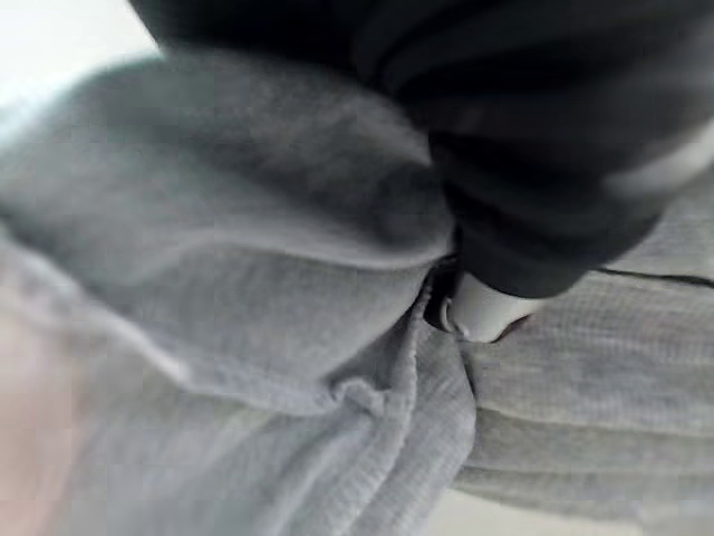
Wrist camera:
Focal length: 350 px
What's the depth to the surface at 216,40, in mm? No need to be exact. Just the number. 69
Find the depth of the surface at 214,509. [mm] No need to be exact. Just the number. 79
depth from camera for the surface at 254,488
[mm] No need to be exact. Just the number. 82
